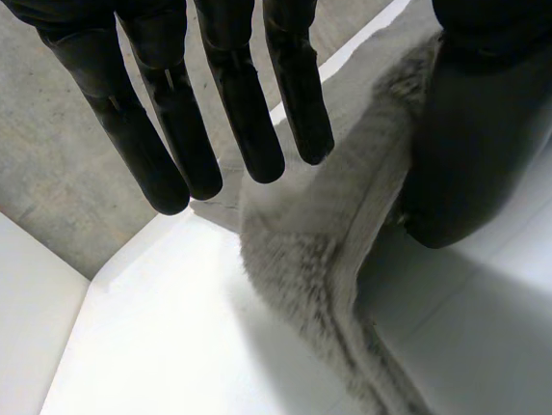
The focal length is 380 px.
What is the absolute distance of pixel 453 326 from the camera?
144 millimetres

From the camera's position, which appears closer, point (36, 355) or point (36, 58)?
point (36, 355)

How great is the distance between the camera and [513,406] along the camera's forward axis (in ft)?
0.372

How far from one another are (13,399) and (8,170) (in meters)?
0.352

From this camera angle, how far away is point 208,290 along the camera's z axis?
0.976ft

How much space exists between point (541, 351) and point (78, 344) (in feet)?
1.422

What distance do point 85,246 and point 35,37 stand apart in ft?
1.017

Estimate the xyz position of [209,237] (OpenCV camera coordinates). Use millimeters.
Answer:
(-67, 31, 383)

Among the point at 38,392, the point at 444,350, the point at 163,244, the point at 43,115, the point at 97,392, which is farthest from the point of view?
the point at 43,115

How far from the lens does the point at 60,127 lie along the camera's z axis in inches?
22.20

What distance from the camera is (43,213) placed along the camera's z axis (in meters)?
0.584

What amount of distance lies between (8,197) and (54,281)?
0.155 metres

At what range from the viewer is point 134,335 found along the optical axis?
0.327 meters

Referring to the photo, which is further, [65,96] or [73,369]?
[65,96]

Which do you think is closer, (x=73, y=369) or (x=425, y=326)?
(x=425, y=326)

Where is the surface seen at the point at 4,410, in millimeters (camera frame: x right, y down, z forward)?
(-236, 177, 324)

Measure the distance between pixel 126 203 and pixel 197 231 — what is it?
0.821ft

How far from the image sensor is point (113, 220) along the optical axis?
2.020 ft

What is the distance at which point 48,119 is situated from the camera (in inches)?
21.94

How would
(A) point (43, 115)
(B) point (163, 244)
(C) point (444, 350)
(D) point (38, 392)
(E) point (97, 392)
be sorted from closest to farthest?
(C) point (444, 350) < (E) point (97, 392) < (D) point (38, 392) < (B) point (163, 244) < (A) point (43, 115)

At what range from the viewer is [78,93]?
561 mm

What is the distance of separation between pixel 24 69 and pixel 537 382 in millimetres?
652

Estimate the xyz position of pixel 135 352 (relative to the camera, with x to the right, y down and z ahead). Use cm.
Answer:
(-11.3, 11.6, 29.9)
